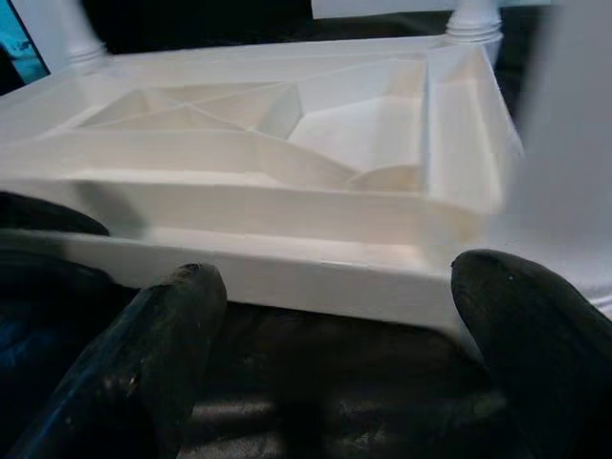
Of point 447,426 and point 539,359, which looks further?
point 447,426

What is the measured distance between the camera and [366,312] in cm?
16.1

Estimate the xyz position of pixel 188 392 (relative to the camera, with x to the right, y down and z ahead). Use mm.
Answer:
(-23, 33, 76)

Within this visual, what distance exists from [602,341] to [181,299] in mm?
73

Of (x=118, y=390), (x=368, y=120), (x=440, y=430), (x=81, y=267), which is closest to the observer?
(x=118, y=390)

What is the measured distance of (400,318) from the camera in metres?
0.158

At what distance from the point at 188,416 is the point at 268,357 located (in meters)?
0.084

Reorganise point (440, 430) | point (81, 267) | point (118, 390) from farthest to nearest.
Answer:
1. point (81, 267)
2. point (440, 430)
3. point (118, 390)

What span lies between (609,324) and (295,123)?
25.6 cm

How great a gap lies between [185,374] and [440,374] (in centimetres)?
10.4

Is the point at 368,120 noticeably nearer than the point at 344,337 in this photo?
No

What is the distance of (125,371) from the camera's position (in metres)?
0.060

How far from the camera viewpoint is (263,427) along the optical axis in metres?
0.142

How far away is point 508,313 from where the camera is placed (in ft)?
0.251

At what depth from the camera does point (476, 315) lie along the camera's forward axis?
0.291ft

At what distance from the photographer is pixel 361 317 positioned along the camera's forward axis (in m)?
0.164

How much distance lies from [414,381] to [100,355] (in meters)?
0.117

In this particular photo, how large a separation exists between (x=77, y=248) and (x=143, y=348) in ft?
0.461

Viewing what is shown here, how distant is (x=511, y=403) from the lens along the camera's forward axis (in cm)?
7.4

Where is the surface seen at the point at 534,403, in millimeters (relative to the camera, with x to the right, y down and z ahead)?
(40, 32, 68)

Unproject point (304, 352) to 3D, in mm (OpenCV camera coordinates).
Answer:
(-1, 53, 160)

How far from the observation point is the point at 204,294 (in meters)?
0.088

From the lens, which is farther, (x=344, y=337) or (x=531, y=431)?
(x=344, y=337)
